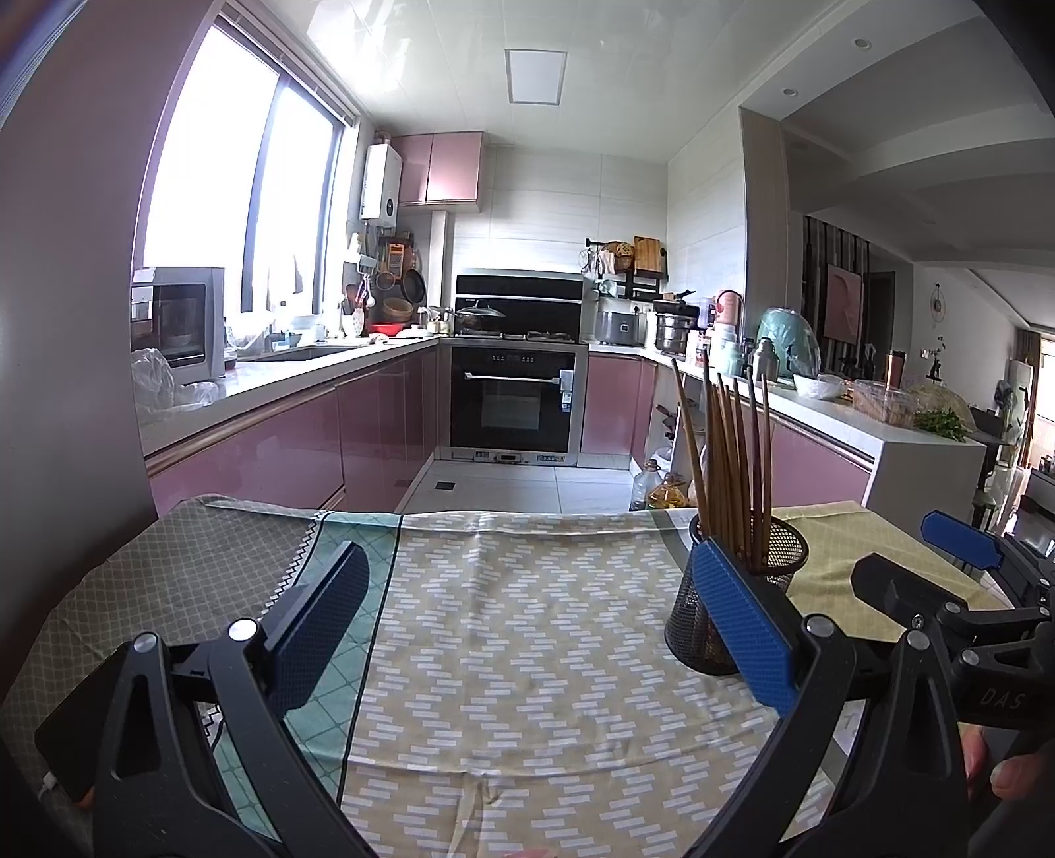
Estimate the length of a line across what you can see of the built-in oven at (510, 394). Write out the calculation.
Real size ≈ 76.8 cm
Edge pixels: (507, 462), (513, 341)
Size in the image = √((513 - 507)² + (462 - 341)²) = 121 px
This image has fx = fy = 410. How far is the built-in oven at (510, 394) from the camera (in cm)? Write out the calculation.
Distance = focal length · real size / size in the image = 410 · 76.8 / 121 = 260.2 cm
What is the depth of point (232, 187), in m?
1.106
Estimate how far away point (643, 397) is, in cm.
245.1
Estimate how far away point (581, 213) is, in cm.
271.9
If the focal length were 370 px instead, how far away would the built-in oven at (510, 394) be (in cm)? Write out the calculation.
Distance = focal length · real size / size in the image = 370 · 76.8 / 121 = 234.8 cm
